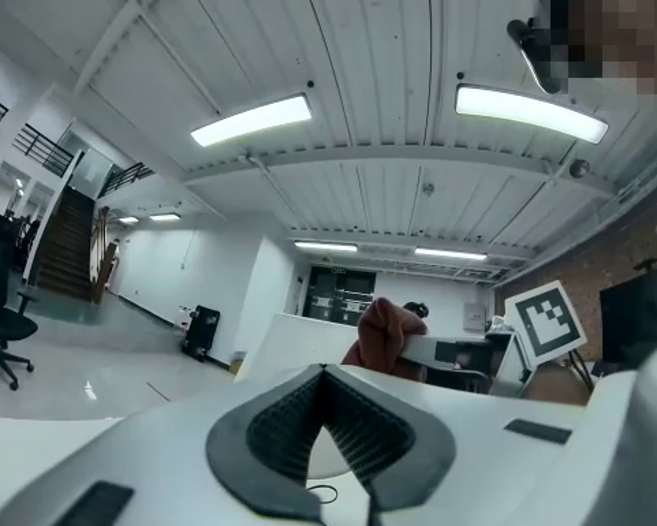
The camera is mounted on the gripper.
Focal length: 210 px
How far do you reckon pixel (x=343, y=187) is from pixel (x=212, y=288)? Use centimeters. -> Somewhere around 285.1 centimeters.
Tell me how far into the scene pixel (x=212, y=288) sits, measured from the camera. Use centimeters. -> Roughly 342.3 centimeters.
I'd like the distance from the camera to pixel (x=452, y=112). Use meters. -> Its depth is about 1.414 meters.
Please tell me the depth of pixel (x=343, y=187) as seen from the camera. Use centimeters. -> 276.7 centimeters or so.
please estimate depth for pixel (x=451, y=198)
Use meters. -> About 2.506 meters.
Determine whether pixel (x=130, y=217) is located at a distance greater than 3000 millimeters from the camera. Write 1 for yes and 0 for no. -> 1
